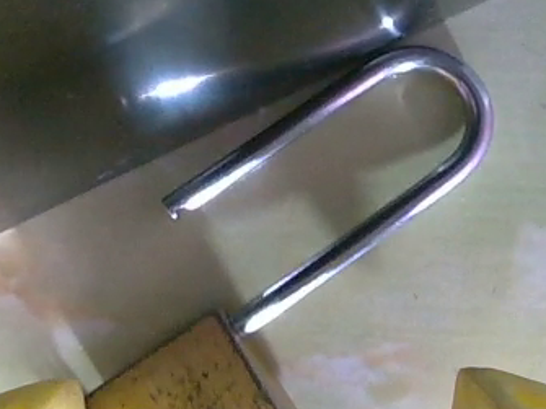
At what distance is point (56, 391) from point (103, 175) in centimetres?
3.2

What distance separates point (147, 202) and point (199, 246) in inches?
0.45

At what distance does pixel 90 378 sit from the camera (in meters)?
0.108

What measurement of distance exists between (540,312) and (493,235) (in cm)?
1.4

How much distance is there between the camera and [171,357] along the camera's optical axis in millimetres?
97

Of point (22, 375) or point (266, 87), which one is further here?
point (22, 375)

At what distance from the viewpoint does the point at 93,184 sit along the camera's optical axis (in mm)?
100

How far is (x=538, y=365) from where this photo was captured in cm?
10.4

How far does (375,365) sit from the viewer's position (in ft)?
0.347

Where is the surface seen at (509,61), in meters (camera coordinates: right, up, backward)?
(0.038, 0.023, -0.103)

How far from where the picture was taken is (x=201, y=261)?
4.20 inches

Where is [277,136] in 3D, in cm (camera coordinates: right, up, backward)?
(0.1, 1.1, -10.4)

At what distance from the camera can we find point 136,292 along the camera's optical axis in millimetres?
107

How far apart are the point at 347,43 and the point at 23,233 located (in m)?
0.064

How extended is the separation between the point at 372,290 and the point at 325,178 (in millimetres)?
20

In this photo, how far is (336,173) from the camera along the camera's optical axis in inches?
4.13

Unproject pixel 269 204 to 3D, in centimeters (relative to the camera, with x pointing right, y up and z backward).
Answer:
(-0.1, 0.0, -10.6)

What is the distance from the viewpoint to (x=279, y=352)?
0.350 ft

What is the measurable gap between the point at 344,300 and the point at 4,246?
5.8 cm
